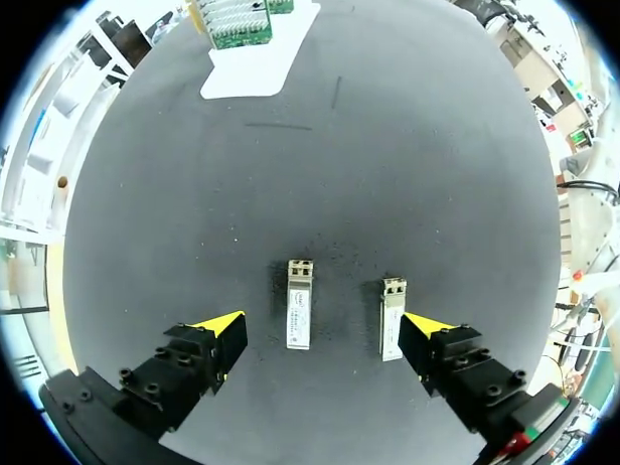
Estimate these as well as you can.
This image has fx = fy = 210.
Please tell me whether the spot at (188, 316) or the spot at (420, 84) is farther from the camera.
The spot at (420, 84)
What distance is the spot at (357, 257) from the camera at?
About 134 mm
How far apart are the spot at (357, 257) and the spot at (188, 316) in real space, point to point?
About 130 mm
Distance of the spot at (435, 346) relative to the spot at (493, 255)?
About 133 mm
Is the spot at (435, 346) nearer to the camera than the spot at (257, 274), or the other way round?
The spot at (435, 346)
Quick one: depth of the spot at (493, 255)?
About 130 mm
